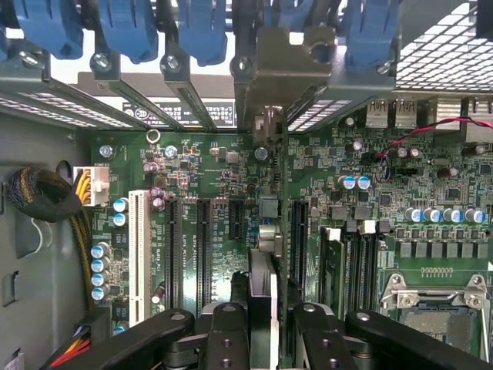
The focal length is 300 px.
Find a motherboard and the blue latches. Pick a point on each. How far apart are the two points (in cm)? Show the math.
Motherboard: pixel (192, 176), depth ≈ 19.7 cm
Blue latches: pixel (126, 31), depth ≈ 7.4 cm
Gap across the image ≈ 3.2 cm
Depth gap = 19.7 − 7.4 = 12.3 cm
Straight-line distance = √(gap across the image² + depth gap²) = √(3.2² + 12.3²) = 12.7 cm
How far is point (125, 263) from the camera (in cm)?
19.9
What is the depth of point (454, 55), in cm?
11.4
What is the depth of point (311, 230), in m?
0.199
